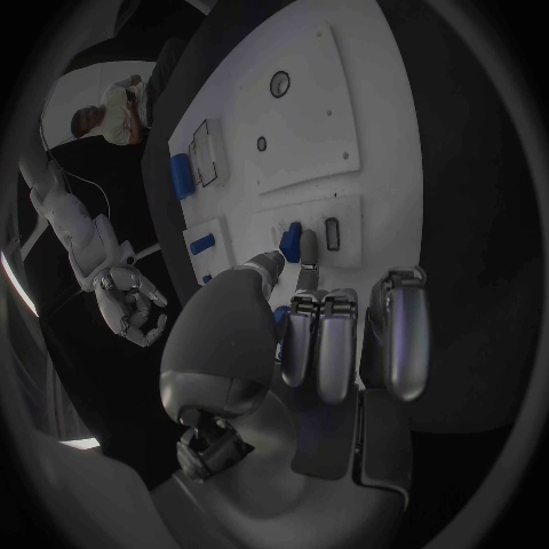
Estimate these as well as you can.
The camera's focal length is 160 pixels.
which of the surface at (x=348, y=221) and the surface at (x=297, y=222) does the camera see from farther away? surface at (x=297, y=222)
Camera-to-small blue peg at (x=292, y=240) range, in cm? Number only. 13.9
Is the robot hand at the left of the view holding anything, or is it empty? The robot hand at the left is empty.
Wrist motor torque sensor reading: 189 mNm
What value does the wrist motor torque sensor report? 189 mNm
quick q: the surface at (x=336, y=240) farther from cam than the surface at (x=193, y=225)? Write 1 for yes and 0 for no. 0
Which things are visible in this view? Robot hands, blue pieces, white boards, a table and a person.
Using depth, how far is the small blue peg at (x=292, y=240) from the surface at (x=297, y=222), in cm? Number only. 2.0
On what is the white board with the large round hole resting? The board is resting on a white table.
